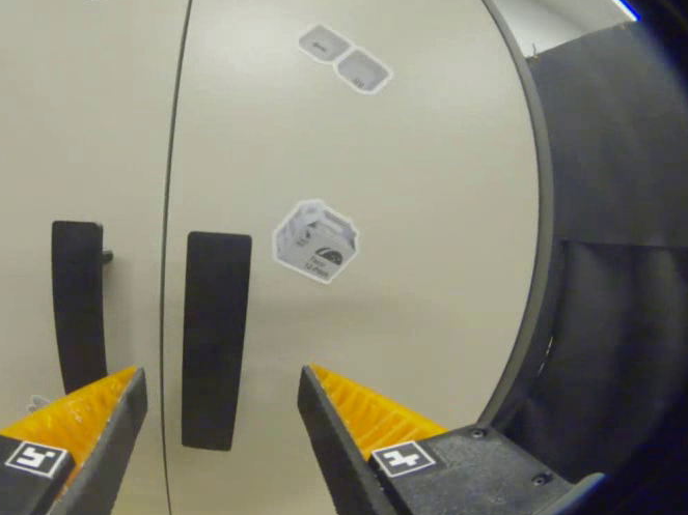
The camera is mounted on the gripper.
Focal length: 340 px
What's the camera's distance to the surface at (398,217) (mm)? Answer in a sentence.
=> The photo places the surface at (398,217) at a depth of 195 mm.
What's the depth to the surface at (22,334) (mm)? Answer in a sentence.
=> The surface at (22,334) has a depth from the camera of 143 mm.
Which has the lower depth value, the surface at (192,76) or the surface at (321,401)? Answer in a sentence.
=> When the surface at (192,76) and the surface at (321,401) are compared by distance to the camera, the closer is the surface at (321,401).
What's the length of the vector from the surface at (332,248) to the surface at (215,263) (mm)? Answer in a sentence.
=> The direct distance between the surface at (332,248) and the surface at (215,263) works out to 69 mm.
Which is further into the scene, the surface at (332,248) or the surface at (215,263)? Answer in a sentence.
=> Comparing how far the surface at (332,248) and the surface at (215,263) are from the camera, the farther is the surface at (332,248).
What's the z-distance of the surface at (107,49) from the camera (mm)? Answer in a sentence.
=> The distance from the camera to the surface at (107,49) is 137 mm.
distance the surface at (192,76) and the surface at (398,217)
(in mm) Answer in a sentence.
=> Measured in 3D, the distance from the surface at (192,76) to the surface at (398,217) is 155 mm.
